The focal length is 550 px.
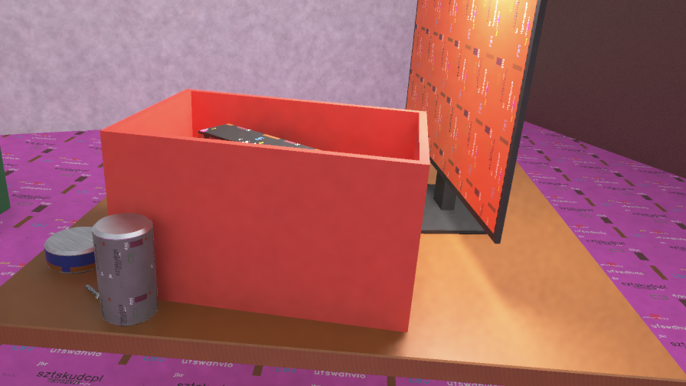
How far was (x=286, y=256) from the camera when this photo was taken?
66.6 cm

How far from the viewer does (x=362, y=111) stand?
2.768 feet

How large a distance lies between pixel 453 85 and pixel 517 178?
0.409 meters

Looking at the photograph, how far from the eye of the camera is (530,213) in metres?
1.070

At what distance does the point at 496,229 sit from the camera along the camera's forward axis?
75.2 cm

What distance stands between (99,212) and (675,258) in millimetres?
2375

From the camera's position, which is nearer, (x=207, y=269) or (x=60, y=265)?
(x=207, y=269)

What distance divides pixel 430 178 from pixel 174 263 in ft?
2.209

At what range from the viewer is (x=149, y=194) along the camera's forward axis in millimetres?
660

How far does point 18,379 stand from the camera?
57.36 inches

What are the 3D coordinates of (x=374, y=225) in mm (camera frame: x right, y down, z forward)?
(36, 38, 637)

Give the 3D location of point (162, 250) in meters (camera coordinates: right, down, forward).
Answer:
(-0.224, 0.072, 0.686)

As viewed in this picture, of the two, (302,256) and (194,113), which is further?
(194,113)

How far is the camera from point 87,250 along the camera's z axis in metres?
0.752

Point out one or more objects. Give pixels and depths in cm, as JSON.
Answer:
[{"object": "can", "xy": [70, 250], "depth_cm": 74.5}, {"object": "monitor", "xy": [472, 105], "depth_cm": 85.0}]

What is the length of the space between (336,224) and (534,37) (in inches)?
12.71

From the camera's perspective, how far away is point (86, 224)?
0.897 m

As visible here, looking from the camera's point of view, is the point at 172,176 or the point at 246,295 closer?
the point at 172,176
